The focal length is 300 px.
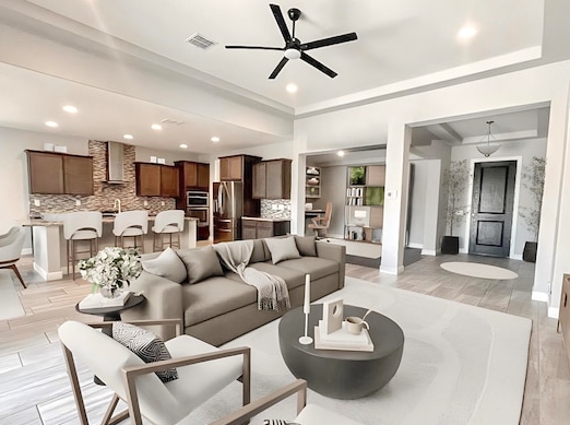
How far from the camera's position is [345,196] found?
32.4ft

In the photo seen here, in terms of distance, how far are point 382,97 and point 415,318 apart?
3804 mm

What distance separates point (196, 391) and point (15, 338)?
8.08 feet

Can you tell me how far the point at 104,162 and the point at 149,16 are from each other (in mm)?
5347

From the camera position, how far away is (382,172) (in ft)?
29.3

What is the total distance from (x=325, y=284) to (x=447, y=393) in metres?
2.05

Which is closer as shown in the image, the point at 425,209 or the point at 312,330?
the point at 312,330

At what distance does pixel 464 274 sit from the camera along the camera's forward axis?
5044 millimetres

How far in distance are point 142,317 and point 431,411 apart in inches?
87.2

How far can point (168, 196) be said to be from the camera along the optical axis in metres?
8.84

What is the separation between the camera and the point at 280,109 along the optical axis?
629cm

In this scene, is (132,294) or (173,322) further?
(132,294)

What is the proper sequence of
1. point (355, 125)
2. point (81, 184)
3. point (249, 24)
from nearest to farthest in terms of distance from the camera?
point (249, 24) → point (355, 125) → point (81, 184)

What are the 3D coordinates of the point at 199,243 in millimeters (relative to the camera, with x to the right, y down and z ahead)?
(-2441, 897, 8664)

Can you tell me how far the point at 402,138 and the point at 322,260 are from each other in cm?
267

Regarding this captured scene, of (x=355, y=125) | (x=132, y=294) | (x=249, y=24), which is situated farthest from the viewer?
(x=355, y=125)

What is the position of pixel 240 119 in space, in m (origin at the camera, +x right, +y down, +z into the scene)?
(-0.81, -1.72, 5.68)

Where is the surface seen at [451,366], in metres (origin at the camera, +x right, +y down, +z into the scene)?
(1.33, 1.23, 2.26)

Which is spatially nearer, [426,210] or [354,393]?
[354,393]

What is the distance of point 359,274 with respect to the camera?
5137mm

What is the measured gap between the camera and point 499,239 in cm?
680

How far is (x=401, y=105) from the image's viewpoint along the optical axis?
16.8 ft

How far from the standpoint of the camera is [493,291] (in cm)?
414
